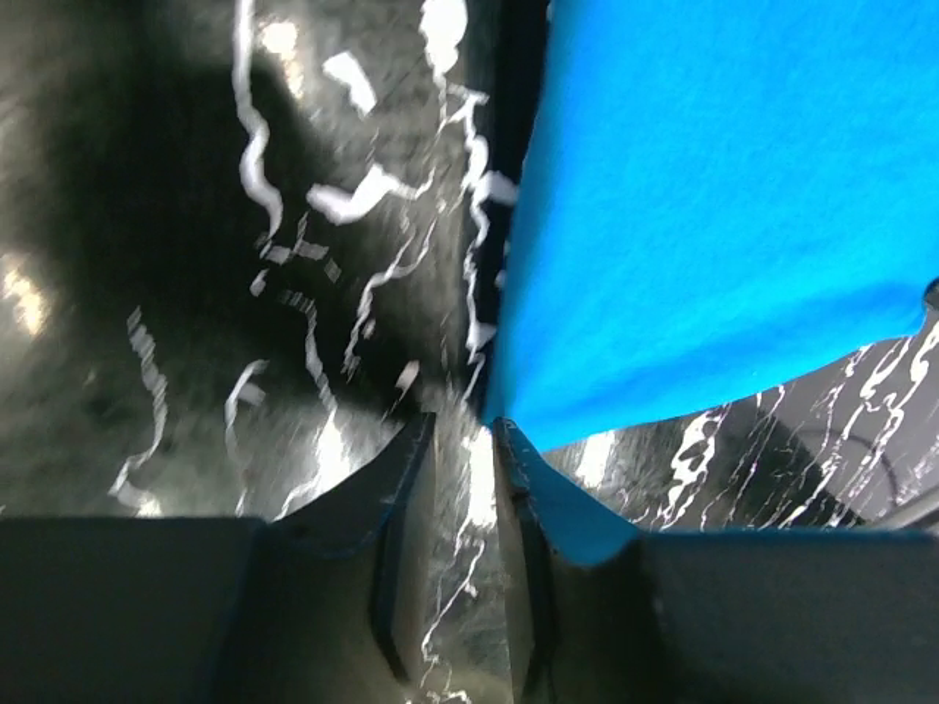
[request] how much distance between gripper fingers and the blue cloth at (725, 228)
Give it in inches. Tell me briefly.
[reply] The gap is 3.5 inches.
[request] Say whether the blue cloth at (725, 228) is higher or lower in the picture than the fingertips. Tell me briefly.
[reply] The blue cloth at (725, 228) is higher in the picture.
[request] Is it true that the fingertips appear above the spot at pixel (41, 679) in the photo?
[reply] Yes.
